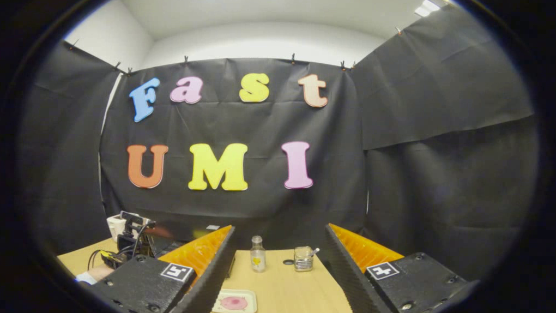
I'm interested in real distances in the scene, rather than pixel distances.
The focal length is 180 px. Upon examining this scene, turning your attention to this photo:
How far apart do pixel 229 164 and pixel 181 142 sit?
348 mm

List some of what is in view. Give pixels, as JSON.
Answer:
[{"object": "pink food", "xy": [234, 302]}]

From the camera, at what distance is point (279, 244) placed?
967 millimetres

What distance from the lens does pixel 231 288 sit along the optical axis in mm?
448

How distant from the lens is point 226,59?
107.4cm

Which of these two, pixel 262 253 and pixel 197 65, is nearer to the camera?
pixel 262 253

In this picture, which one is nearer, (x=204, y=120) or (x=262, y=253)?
(x=262, y=253)

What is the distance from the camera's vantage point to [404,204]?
70.2 cm

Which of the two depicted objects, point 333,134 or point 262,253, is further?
point 333,134

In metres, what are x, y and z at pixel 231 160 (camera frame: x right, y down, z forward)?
(-0.280, 0.027, 1.032)

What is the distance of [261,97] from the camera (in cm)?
110.3

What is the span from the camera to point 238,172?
3.377ft

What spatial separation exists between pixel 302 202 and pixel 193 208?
669 mm

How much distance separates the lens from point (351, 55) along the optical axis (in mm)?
1249

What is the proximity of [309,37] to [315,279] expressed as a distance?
1.971 m

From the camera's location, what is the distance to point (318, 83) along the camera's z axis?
1.152 metres

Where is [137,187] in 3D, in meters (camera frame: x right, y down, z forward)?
(-0.914, 0.222, 0.851)

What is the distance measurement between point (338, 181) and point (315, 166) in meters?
0.189
